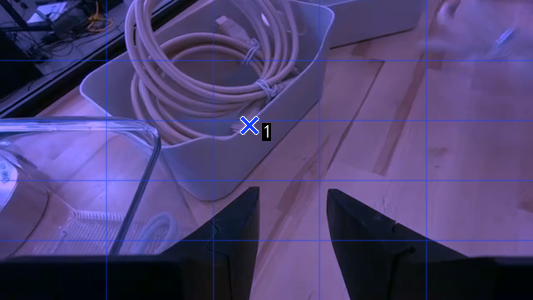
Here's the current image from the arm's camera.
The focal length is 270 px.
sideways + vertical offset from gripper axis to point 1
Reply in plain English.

Correction is 1.0 inches left and 0.3 inches up.

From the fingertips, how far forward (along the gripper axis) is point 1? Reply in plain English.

Around 3.7 inches forward.

